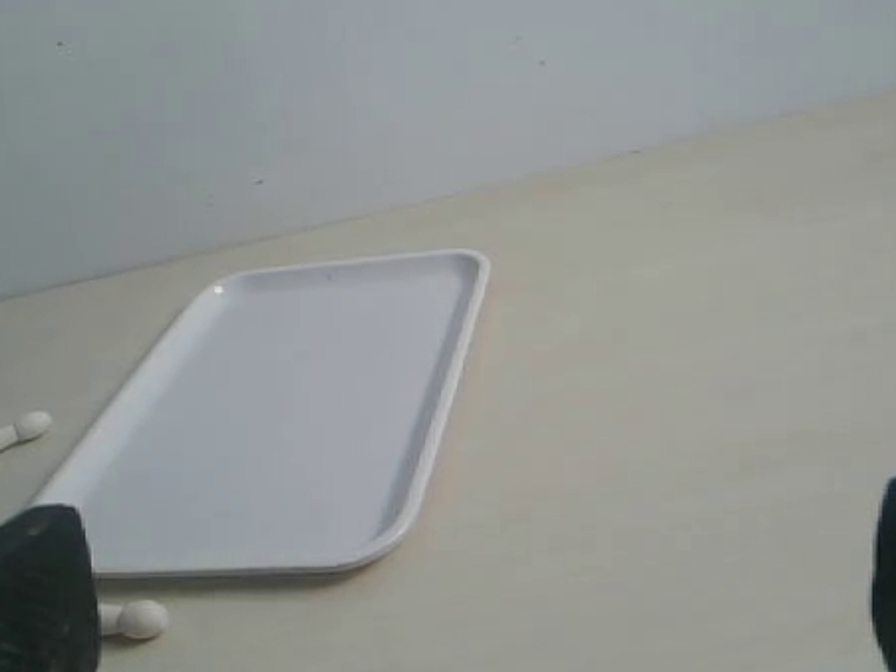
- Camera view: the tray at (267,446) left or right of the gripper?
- Left.
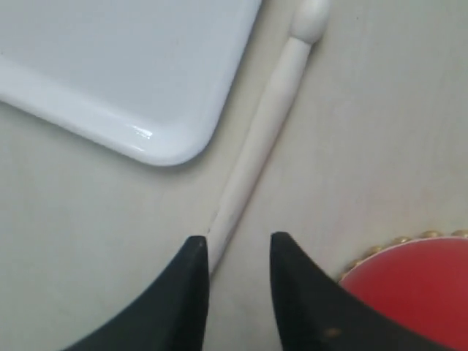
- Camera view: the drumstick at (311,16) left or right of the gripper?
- Right.
